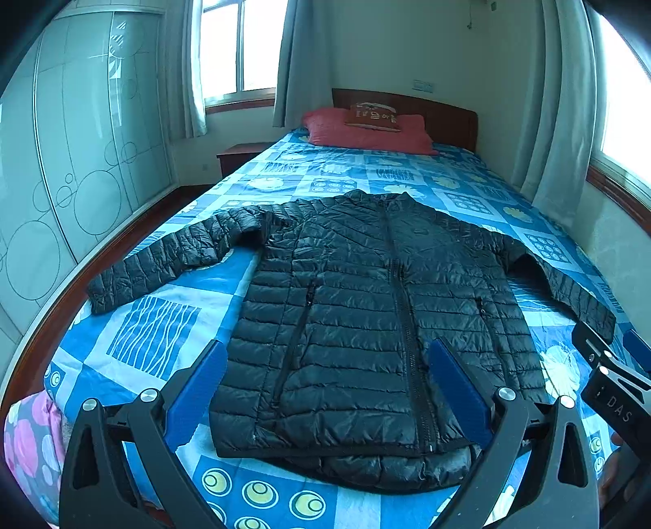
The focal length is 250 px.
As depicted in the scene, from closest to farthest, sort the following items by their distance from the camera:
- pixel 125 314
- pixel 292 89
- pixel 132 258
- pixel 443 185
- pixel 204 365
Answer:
pixel 204 365
pixel 125 314
pixel 132 258
pixel 443 185
pixel 292 89

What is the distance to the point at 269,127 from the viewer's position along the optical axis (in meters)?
1.778

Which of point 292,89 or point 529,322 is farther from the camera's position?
point 292,89

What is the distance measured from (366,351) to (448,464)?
0.184 m

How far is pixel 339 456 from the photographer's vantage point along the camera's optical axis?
7.71 inches

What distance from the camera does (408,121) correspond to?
4.704ft

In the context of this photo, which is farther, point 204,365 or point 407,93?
point 407,93

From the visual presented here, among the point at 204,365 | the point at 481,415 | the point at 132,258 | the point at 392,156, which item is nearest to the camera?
the point at 481,415

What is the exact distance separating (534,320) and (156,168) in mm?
2779

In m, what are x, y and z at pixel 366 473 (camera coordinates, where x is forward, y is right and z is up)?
(0.178, 0.036, -0.191)

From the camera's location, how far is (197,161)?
200.3cm

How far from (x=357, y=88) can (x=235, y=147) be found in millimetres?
1099

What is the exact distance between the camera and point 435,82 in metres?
1.386

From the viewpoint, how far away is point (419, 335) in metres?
0.343

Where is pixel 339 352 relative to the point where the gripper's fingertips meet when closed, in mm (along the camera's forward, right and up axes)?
(185, 15, -69)

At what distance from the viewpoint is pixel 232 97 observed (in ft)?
5.611

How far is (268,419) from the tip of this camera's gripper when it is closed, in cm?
17.5

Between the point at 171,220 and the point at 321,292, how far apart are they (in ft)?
1.763

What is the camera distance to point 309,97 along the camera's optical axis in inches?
59.87

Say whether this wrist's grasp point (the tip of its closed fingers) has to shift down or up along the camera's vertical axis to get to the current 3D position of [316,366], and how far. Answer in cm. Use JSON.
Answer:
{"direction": "down", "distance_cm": 8.1}

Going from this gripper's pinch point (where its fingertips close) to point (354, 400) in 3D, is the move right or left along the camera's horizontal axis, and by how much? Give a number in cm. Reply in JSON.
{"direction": "right", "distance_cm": 2.9}

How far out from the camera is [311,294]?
397 mm

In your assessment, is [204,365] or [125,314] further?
[125,314]

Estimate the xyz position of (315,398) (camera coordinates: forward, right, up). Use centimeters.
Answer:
(24.5, -1.4, -13.5)

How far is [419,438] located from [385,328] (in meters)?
0.174

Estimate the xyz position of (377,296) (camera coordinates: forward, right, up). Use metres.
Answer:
(0.404, 0.081, -0.039)

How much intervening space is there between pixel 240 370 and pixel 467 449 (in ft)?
0.954
